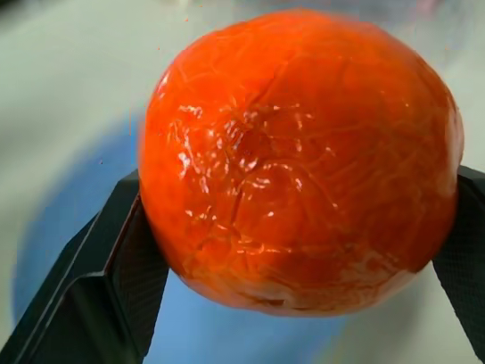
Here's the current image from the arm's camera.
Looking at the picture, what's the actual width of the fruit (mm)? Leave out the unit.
60

